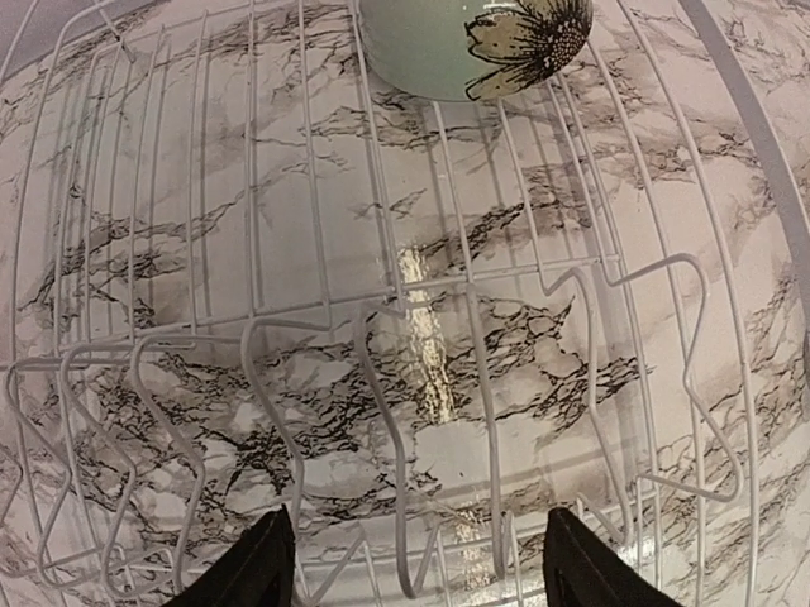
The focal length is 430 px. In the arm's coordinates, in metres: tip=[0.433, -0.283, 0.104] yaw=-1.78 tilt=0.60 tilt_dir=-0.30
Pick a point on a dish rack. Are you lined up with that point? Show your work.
Dish rack: pixel (133, 576)
Spot straight below the gripper: (405, 464)
Gap right in the image ≈ -0.151 m
Gap up in the image ≈ -0.075 m
Image right, in the arm's axes = (cos(yaw), sin(yaw)) = (cos(-1.78), sin(-1.78)) = (-0.208, -0.978)
Image up, in the arm's axes = (-sin(yaw), cos(yaw)) = (0.978, -0.208)
Move = gap right × image right + gap up × image up = -0.151 × (-0.208, -0.978) + (-0.075) × (0.978, -0.208) = (-0.042, 0.163) m
Target = tip + move = (0.433, -0.283) + (-0.042, 0.163) = (0.391, -0.120) m
Length of the move = √((-0.042)² + 0.163²) = 0.168 m
Lined up (within 0.02 m)? 0.168 ≥ 0.02, so no
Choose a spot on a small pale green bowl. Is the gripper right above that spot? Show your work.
Small pale green bowl: pixel (439, 49)
Spot straight below the gripper: (405, 464)
Gap right in the image ≈ 0.014 m
Gap up in the image ≈ 0.166 m
Image right, in the arm's axes = (cos(yaw), sin(yaw)) = (cos(-1.78), sin(-1.78)) = (-0.208, -0.978)
Image up, in the arm's axes = (-sin(yaw), cos(yaw)) = (0.978, -0.208)
Move = gap right × image right + gap up × image up = 0.014 × (-0.208, -0.978) + 0.166 × (0.978, -0.208) = (0.159, -0.048) m
Target = tip + move = (0.433, -0.283) + (0.159, -0.048) = (0.592, -0.331) m
Length of the move = √(0.159² + (-0.048)²) = 0.166 m
Lined up (within 0.02 m)? 0.166 ≥ 0.02, so no
